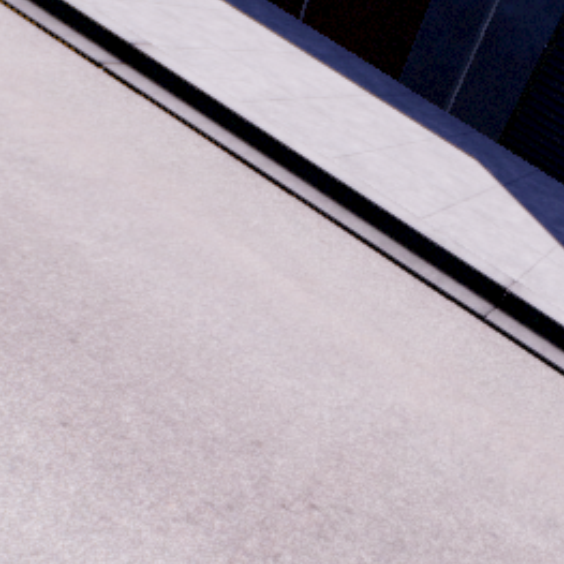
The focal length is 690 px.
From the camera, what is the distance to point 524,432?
5.26 metres

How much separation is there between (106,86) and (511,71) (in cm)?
669

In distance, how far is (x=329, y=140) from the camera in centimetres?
868

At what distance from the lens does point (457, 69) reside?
12017 millimetres

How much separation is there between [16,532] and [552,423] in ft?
13.7

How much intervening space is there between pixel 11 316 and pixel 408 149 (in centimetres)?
639

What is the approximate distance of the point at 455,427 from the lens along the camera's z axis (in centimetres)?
501

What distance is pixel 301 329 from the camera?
5490 millimetres

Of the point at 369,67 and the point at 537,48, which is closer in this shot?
the point at 537,48

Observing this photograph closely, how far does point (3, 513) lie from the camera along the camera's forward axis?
3.31 meters

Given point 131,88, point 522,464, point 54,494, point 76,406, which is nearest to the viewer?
point 54,494

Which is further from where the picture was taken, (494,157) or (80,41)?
(494,157)

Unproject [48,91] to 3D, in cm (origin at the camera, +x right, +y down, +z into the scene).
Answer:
(-212, -168, 761)

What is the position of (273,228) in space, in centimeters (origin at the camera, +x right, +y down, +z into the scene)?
(-3, -44, 682)

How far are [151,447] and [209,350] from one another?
1.07 meters

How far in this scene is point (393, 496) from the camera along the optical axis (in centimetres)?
416

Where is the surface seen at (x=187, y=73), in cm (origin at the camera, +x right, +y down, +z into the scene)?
(-94, -218, 864)

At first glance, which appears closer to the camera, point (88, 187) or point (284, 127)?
point (88, 187)

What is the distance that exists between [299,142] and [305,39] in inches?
194

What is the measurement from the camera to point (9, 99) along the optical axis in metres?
7.14

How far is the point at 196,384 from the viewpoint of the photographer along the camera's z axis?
452 cm

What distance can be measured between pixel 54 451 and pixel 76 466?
0.46 feet

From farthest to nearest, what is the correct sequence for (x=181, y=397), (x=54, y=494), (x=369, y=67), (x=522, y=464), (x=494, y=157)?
1. (x=369, y=67)
2. (x=494, y=157)
3. (x=522, y=464)
4. (x=181, y=397)
5. (x=54, y=494)
